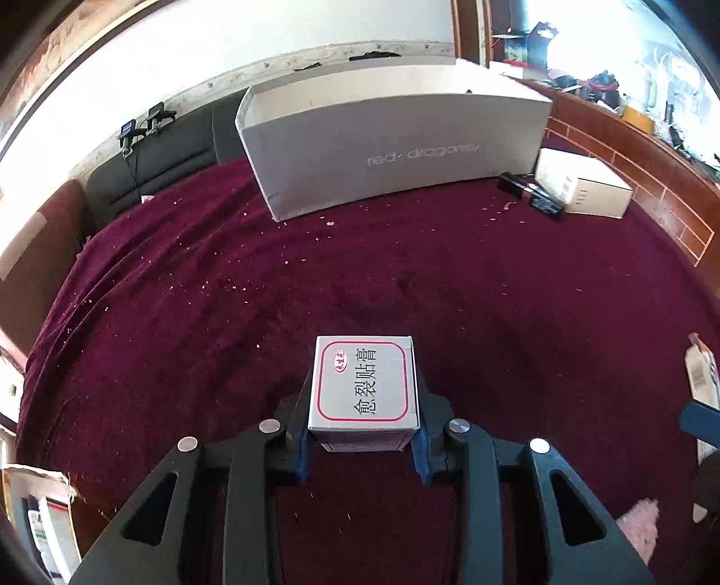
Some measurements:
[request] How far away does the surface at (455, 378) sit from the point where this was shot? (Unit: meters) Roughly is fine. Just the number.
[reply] 0.13
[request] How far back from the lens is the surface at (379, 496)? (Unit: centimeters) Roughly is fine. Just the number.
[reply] 10
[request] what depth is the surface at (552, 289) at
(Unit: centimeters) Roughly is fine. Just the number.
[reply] 16
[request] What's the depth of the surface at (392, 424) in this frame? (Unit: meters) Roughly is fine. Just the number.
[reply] 0.08
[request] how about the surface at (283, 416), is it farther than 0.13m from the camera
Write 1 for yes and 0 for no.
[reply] 0
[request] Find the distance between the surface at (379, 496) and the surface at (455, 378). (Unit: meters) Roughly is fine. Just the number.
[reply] 0.07
